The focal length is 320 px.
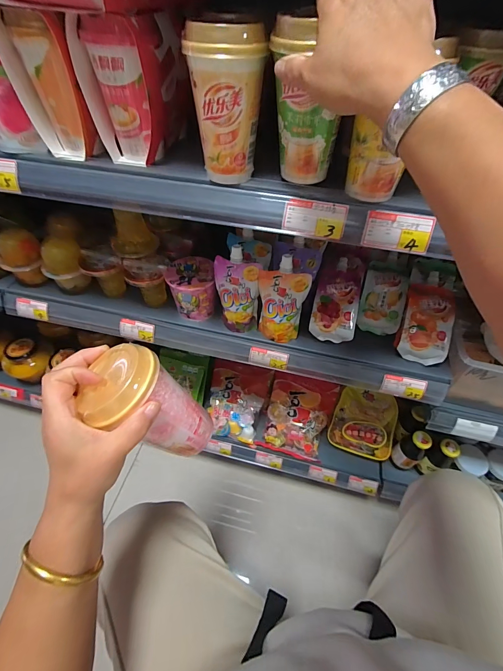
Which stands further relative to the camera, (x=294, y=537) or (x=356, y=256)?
(x=294, y=537)

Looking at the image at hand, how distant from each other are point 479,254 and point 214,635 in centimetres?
51.2

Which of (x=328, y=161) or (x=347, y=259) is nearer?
(x=328, y=161)

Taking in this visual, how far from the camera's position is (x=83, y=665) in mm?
280

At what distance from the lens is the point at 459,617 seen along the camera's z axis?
1.402ft

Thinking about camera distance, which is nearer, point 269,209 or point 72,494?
point 72,494

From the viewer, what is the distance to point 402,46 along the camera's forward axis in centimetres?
20.0

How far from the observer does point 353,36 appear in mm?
211

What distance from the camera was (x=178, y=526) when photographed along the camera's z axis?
0.49m

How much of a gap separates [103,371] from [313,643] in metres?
0.31

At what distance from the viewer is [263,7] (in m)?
0.54

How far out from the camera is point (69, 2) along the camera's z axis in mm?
307

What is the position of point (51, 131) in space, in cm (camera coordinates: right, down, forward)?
(-26.0, -26.5, 40.7)

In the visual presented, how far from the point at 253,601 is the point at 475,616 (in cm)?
30.3

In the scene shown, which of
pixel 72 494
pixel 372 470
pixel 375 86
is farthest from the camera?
pixel 372 470

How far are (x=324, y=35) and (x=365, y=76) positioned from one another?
0.05m

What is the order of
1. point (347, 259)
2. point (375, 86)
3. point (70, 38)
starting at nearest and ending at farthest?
point (375, 86) → point (70, 38) → point (347, 259)

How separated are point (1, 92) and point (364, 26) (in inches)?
17.01

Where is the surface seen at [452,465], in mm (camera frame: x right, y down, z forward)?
(493, 317, 771)

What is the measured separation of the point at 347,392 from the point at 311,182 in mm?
623

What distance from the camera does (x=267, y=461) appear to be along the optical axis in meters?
0.86

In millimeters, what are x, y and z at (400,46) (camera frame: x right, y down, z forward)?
(98, -189, 200)

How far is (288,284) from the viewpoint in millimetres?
505
